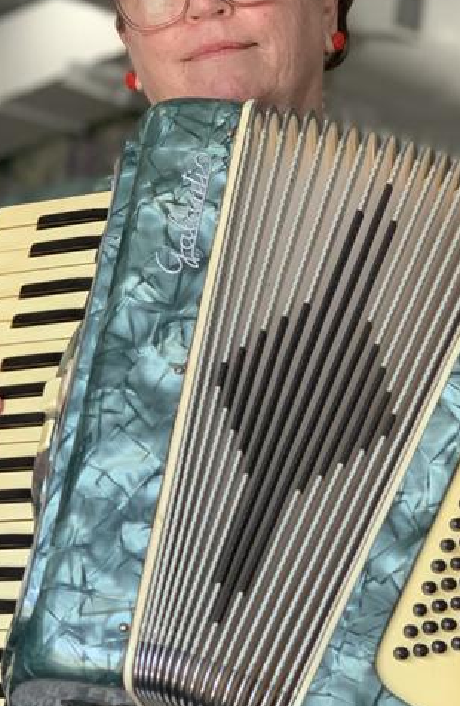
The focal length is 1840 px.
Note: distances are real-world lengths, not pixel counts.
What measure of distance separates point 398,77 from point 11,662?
7.27 metres

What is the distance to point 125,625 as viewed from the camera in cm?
150

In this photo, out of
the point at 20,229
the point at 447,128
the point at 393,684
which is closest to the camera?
the point at 393,684

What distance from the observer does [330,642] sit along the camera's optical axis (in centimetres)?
149

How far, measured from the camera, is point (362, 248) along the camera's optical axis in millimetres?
1558

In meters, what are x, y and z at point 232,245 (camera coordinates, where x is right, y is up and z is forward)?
(0.00, 0.09, 1.57)

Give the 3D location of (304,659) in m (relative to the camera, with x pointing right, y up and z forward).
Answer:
(0.06, -0.25, 1.49)

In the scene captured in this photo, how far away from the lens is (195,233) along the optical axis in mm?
1582

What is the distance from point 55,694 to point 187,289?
353mm

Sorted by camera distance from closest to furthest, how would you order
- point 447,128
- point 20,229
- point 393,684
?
point 393,684
point 20,229
point 447,128

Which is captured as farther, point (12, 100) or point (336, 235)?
point (12, 100)

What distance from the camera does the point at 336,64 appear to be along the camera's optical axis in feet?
6.58

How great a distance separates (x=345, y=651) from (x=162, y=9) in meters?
0.69

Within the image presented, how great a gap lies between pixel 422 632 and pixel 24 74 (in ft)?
30.0

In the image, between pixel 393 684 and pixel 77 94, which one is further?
pixel 77 94

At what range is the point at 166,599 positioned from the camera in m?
1.51

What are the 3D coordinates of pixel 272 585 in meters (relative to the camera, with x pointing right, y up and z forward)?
(0.03, -0.19, 1.52)

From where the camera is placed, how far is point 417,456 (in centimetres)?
151

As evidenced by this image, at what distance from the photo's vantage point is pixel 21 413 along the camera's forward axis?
166 cm

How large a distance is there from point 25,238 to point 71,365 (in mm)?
187

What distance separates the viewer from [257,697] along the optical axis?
149 centimetres

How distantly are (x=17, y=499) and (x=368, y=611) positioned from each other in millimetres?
336
